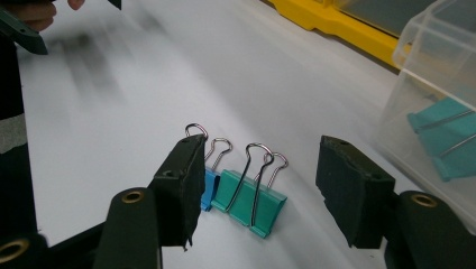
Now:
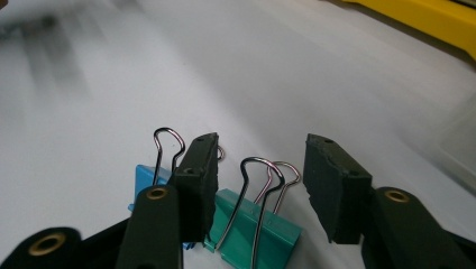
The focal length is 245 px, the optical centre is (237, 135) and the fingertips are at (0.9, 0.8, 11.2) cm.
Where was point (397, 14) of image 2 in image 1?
[362, 45]
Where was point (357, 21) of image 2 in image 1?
[336, 49]
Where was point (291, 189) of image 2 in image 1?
[281, 171]
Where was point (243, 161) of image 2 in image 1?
[247, 146]
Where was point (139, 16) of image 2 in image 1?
[162, 37]
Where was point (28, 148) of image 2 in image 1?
[76, 141]
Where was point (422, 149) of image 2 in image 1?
[370, 141]
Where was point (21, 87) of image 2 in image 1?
[66, 93]
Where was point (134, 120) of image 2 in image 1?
[161, 121]
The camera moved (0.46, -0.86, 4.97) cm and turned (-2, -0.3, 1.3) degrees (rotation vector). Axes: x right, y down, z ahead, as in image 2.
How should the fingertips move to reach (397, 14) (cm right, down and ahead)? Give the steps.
Same point in image 1: (362, 45)
Lens distortion: small
Corrected for the turn = (362, 45) rotated by (2, 0.3, -1.3) degrees = (363, 32)
Parallax in x = 363 − 397 = -34 px
Pixels from centre = 363 − 237 = 126 px
Depth = (focal length × move right − pixels from centre × move ahead) ÷ parallax = (245 × 0.46 − 126 × 4.97) ÷ (-34) = (112.7 − 626.22) ÷ (-34) = -513.52 ÷ (-34) = 15.1 cm
Right of the camera ≈ 10.1 cm
Down from the camera ≈ -7.6 cm
Offset = (right, down, depth) − fingertips = (10.1, -7.6, 15.1) − (0.9, 0.8, 11.2) = (9.2, -8.4, 3.9) cm
Is that point where the fingertips would close? no
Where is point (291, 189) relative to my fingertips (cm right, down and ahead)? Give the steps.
Same point in image 1: (281, 171)
Lens distortion: small
Corrected for the turn = (281, 171) rotated by (2, 0.3, -1.3) degrees = (283, 161)
Parallax in y = 161 − 189 = -28 px
Pixels from centre = 161 − 135 = 26 px
Depth = (focal length × move down − pixels from centre × move ahead) ÷ parallax = (245 × (-0.86) − 26 × 4.97) ÷ (-28) = (-210.7 − 129.22) ÷ (-28) = -339.92 ÷ (-28) = 12.1 cm
Right of the camera = (x − centre x) × depth ÷ focal length = (291 − 237) × 12.1 ÷ 245 = 2.7 cm
Down from the camera = (y − centre y) × depth ÷ focal length = (189 − 135) × 12.1 ÷ 245 = 2.7 cm
Offset = (right, down, depth) − fingertips = (2.7, 2.7, 12.1) − (0.9, 0.8, 11.2) = (1.8, 1.9, 0.9) cm
Is that point where the fingertips would close? no
